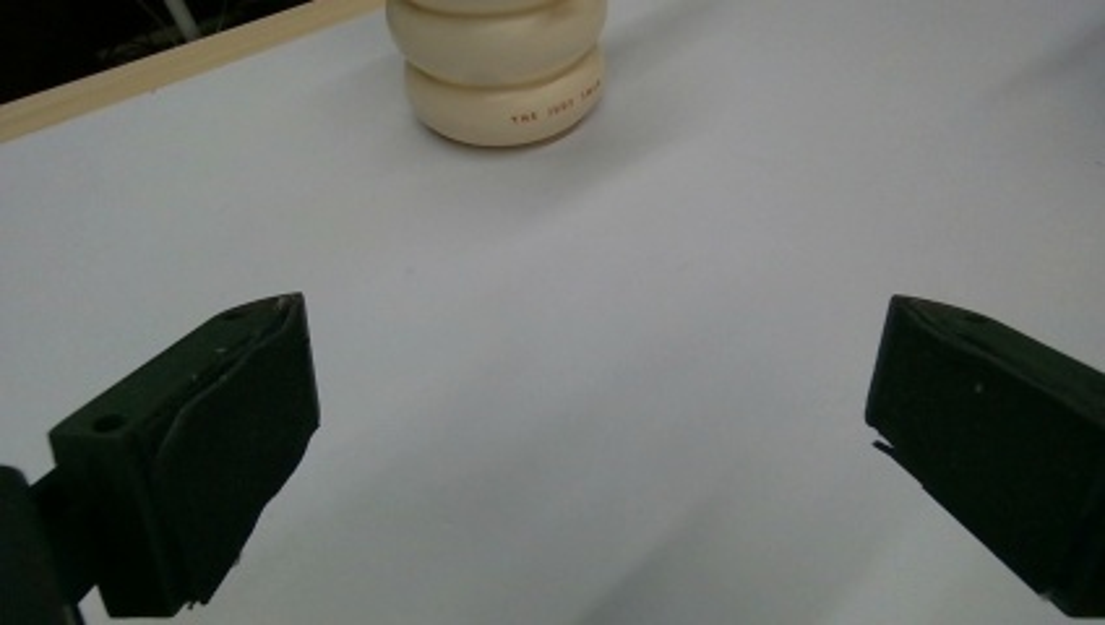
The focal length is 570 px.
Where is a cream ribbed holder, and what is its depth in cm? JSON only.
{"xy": [504, 55], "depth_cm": 23.8}
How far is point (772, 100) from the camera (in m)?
0.295
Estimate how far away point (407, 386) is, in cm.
19.6
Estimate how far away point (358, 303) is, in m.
0.219
